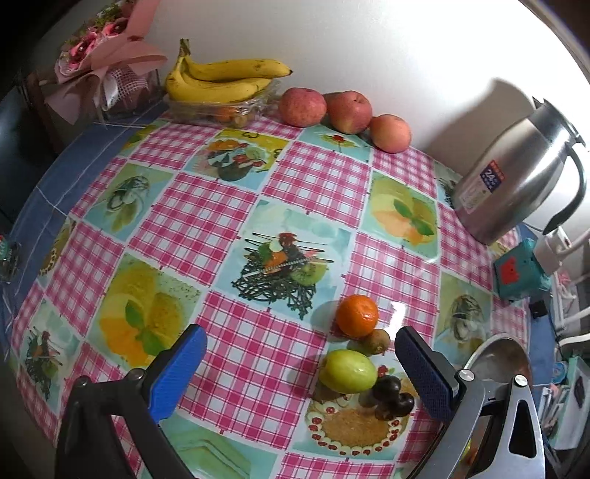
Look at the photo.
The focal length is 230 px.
greater camera distance (point (266, 382), point (331, 137)) = Point (331, 137)
greater camera distance (point (114, 342), point (149, 214)) = Point (149, 214)
greater camera distance (point (384, 440), point (167, 101)) = Point (167, 101)
